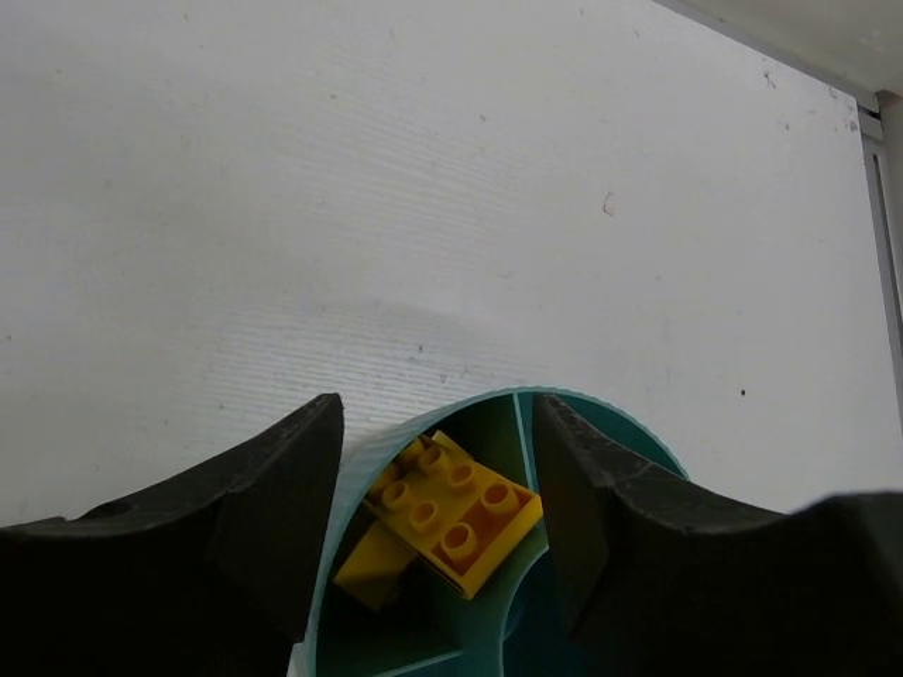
(1) Looking at the image, is the ribbed teal round plastic tub at (387, 648) situated on the gripper's left or right? Answer in JSON.
Solution: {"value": "left"}
